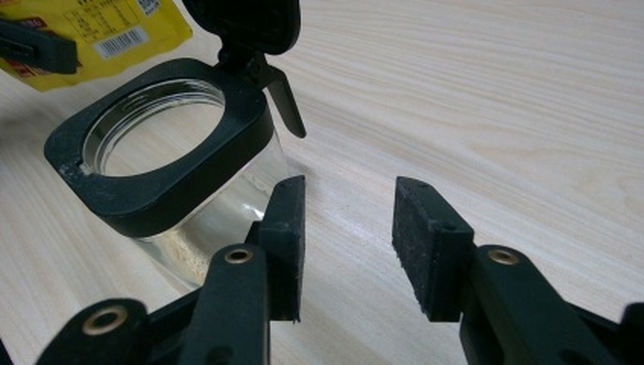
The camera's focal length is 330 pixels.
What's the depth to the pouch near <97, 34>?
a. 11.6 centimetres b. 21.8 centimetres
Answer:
b
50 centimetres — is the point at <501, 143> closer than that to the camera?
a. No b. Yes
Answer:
b
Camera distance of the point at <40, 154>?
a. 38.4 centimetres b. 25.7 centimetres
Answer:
b
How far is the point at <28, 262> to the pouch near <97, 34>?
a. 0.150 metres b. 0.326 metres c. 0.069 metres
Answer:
a
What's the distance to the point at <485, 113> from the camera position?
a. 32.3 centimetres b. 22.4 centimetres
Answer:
b
